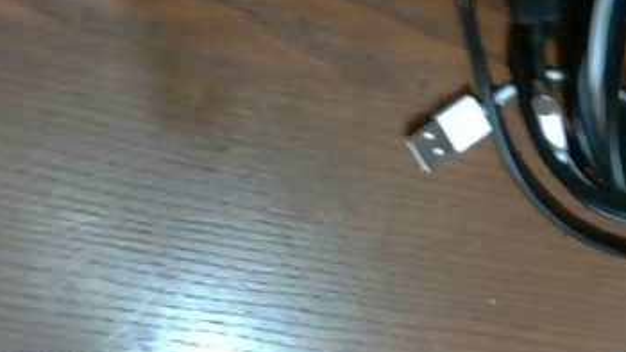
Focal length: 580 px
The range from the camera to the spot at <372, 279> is 20.4 centimeters.
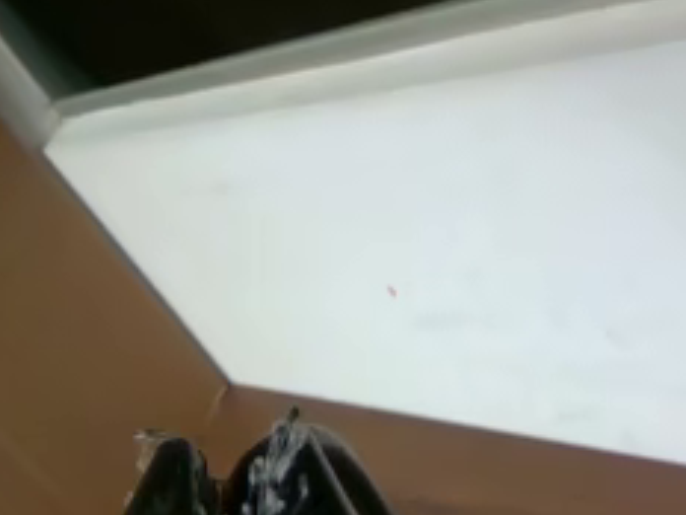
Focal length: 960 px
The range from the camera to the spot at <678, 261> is 58.1 centimeters.
